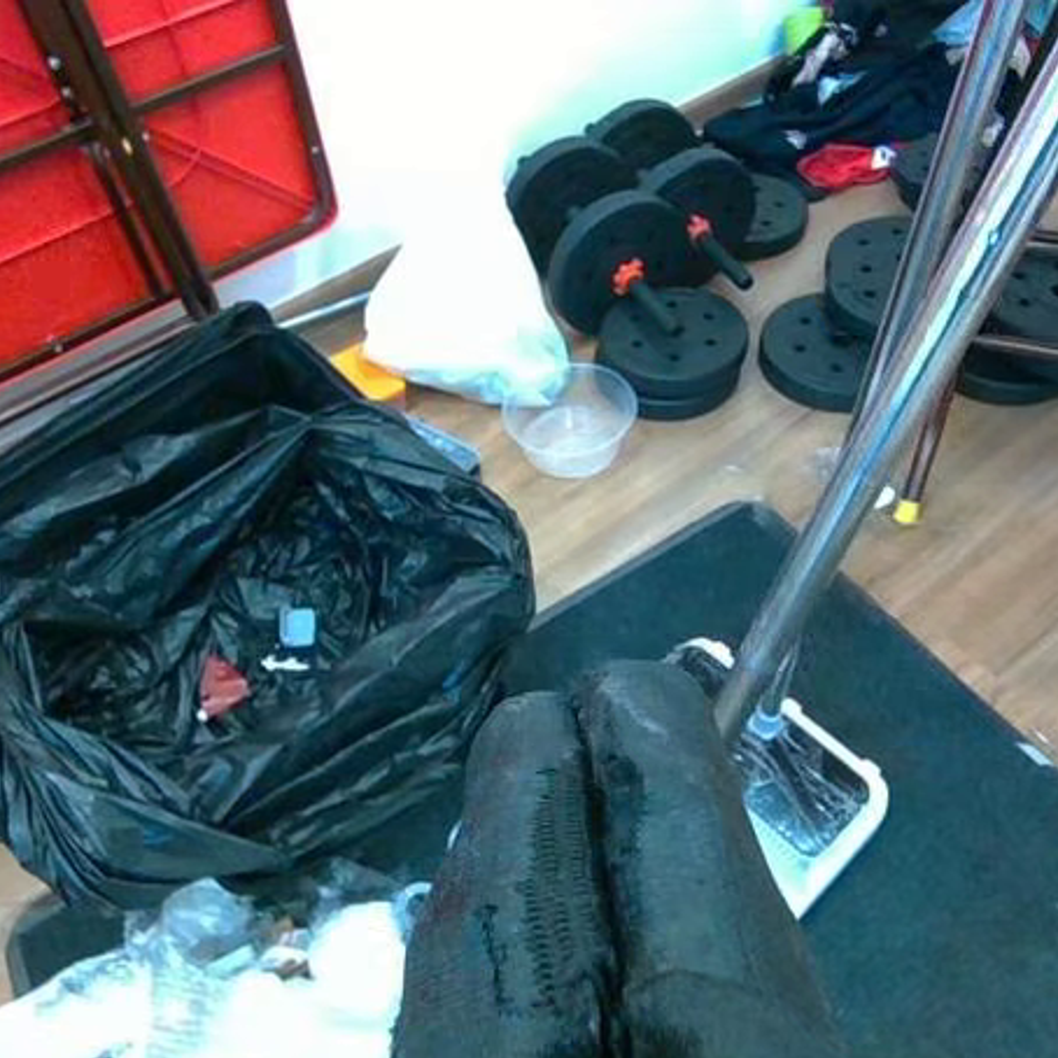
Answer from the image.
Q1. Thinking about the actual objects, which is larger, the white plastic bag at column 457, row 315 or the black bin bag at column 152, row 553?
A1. the black bin bag

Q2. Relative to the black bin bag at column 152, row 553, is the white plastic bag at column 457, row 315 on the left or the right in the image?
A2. right

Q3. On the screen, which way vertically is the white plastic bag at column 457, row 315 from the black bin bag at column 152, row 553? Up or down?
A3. up

